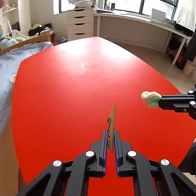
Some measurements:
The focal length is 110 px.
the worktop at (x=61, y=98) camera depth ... 27 cm
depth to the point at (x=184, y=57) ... 116 cm
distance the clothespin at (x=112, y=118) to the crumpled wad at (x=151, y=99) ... 6 cm
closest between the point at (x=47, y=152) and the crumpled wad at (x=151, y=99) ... the crumpled wad at (x=151, y=99)
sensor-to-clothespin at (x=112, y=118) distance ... 12 cm
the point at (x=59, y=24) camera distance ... 157 cm
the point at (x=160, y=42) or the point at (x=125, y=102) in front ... the point at (x=125, y=102)
